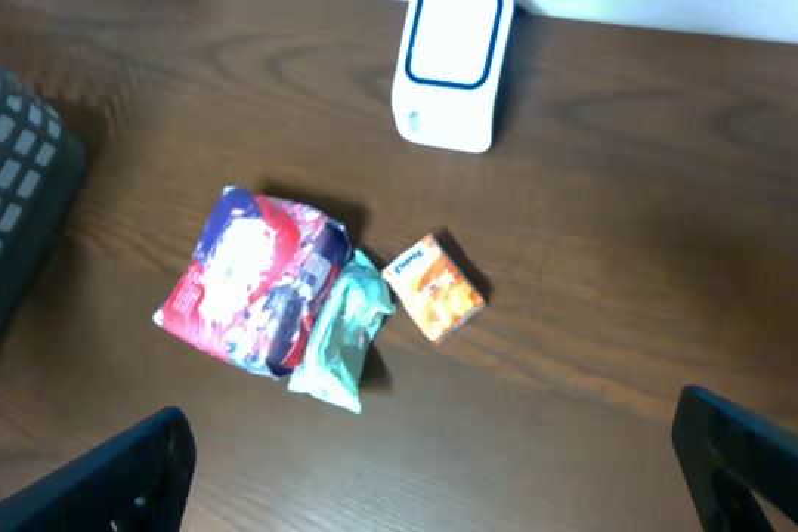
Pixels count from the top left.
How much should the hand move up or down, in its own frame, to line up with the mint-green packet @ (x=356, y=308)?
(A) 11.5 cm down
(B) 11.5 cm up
A
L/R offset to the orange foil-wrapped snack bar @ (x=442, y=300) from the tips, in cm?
1.6 cm to the right
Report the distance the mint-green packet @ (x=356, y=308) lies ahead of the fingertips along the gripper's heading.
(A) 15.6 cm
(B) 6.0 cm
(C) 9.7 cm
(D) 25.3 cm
D
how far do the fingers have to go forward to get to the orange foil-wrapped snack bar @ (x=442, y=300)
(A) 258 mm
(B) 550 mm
A
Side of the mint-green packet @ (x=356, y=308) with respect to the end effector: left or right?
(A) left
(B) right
A
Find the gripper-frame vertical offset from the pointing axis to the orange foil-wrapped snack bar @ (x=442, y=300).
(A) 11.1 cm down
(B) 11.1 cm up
A
